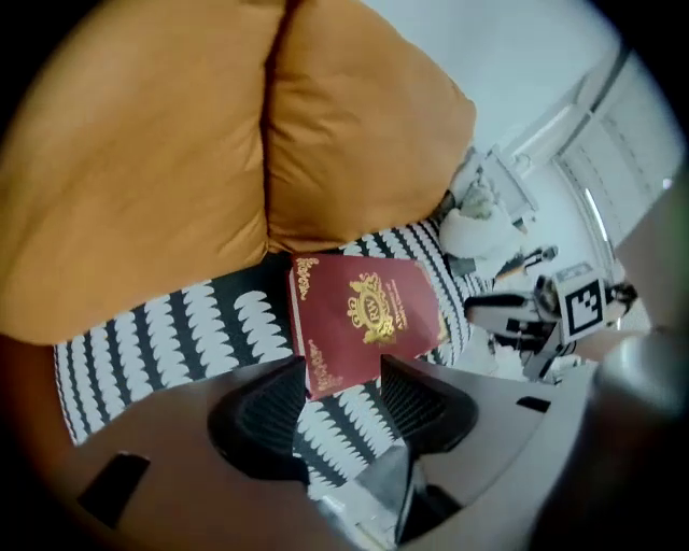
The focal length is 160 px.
Q1. If you measured straight from the spot at (443,192) to the spot at (363,295) with a ruler, what would you get? Use cm.
A1. Approx. 40.1 cm

Q2. If you measured straight from the spot at (476,180) to the spot at (362,216) with a ruler, what would you get? Use cm.
A2. Approx. 58.1 cm

Q3. If you measured straight from the spot at (490,224) to the spot at (323,310) with a ruler, what would you get? Use cm.
A3. Approx. 50.1 cm

Q4. Range to the spot at (362,216)? Use cm.
A4. Approx. 26.3 cm

Q5. Tell me how far into the scene the spot at (363,295) sits, measured from the camera. Use cm.
A5. Approx. 22.3 cm

Q6. How far off is the spot at (490,224) from whoever took this picture? Use cm.
A6. Approx. 34.9 cm

Q7. the depth at the spot at (323,310)? Use cm.
A7. Approx. 18.8 cm

Q8. Which is farther out, the spot at (476,180) or the spot at (350,203)?
A8. The spot at (476,180)

